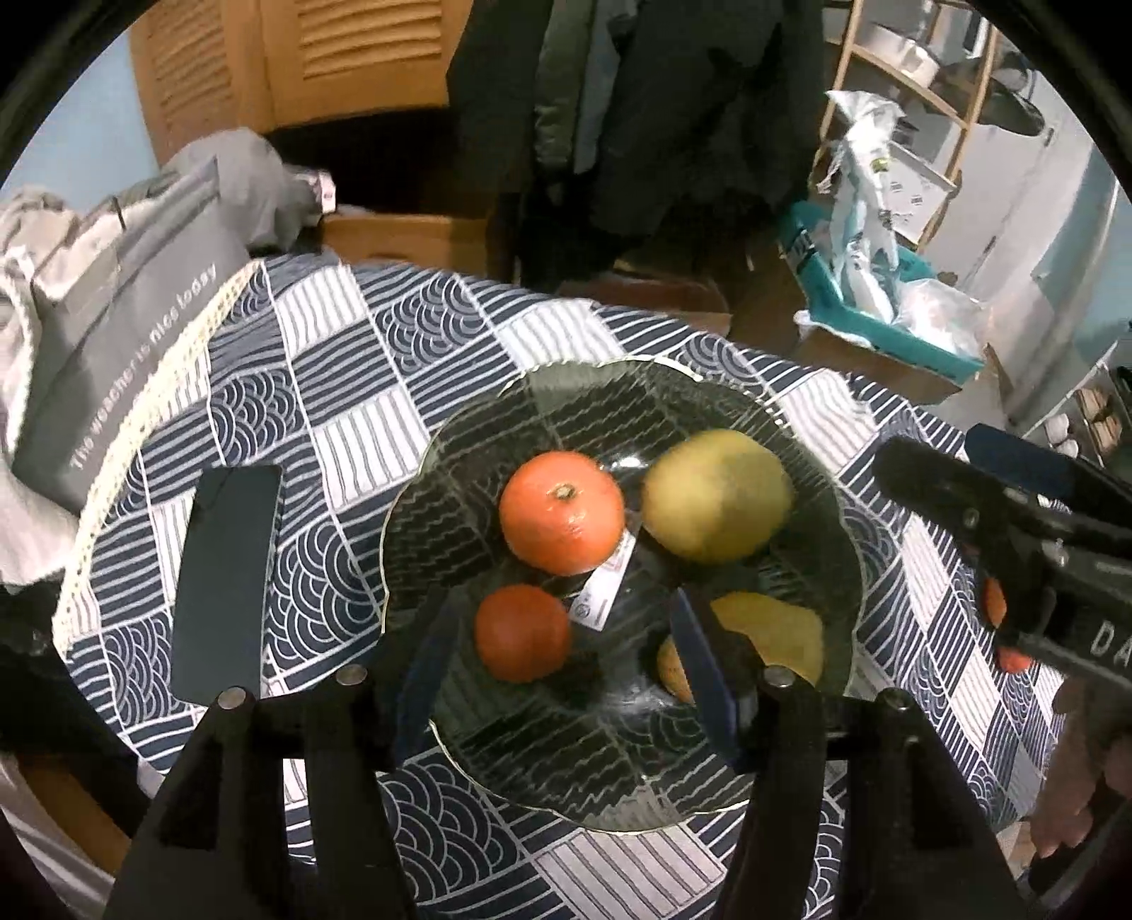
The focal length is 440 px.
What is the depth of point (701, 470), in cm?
20.4
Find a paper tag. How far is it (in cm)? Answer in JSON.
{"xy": [602, 588], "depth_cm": 23.4}
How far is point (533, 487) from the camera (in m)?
0.20
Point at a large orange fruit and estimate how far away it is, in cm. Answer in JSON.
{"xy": [563, 512], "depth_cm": 19.9}
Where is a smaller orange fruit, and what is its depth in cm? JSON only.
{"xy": [522, 632], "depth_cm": 17.9}
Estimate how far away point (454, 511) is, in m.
0.25
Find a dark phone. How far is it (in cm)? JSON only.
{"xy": [223, 581], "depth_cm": 19.7}
